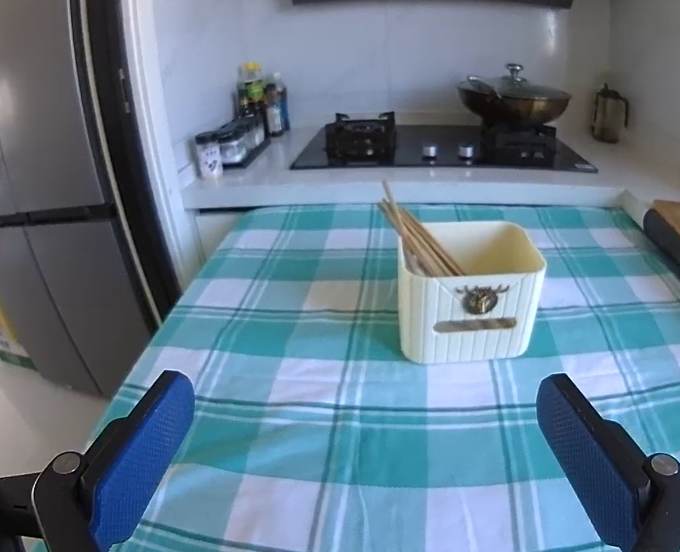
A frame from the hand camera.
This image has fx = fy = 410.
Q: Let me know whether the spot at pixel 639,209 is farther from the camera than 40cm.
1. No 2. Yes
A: 2.
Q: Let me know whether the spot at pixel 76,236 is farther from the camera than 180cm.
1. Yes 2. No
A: 2.
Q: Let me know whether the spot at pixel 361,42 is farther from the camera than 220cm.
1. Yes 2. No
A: 2.
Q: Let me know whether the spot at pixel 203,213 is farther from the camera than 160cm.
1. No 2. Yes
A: 1.
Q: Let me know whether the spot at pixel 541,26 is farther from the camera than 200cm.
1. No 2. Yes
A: 1.
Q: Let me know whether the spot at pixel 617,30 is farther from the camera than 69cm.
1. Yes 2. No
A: 1.
